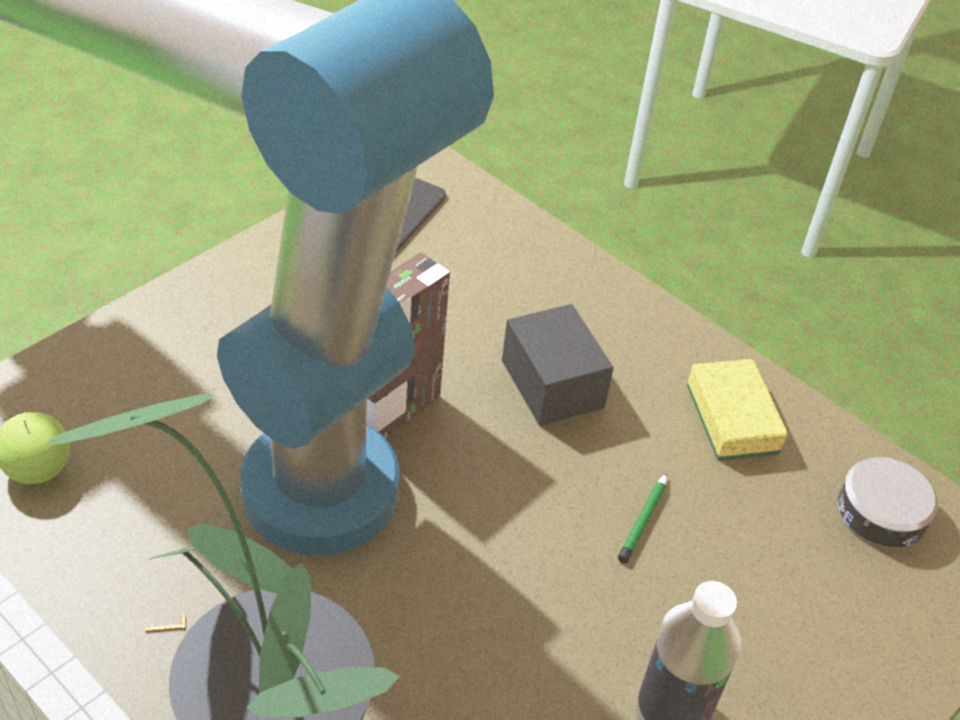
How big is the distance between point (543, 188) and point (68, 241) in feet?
3.015

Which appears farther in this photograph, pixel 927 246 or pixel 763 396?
pixel 927 246

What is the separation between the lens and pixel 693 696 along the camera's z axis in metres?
0.939

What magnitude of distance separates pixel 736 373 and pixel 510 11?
1923 mm

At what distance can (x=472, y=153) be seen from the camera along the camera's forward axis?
257.6 centimetres

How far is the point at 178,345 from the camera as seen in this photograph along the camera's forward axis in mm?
1259

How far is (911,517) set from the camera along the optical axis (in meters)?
1.133

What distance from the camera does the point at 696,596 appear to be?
35.35 inches

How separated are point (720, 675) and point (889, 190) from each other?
189.7 centimetres

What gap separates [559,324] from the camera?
48.58 inches

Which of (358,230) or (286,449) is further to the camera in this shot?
(286,449)

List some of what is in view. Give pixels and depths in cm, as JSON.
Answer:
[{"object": "sponge", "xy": [736, 410], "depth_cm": 121.1}, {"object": "can", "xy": [887, 502], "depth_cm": 114.3}]

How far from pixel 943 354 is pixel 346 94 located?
181.1 centimetres

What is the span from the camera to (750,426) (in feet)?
3.932

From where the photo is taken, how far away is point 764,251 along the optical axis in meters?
2.431

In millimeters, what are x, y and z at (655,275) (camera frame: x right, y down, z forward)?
(331, -159, 2359)

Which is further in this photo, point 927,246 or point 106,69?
point 106,69

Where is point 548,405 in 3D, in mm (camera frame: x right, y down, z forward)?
(66, 44, 1201)
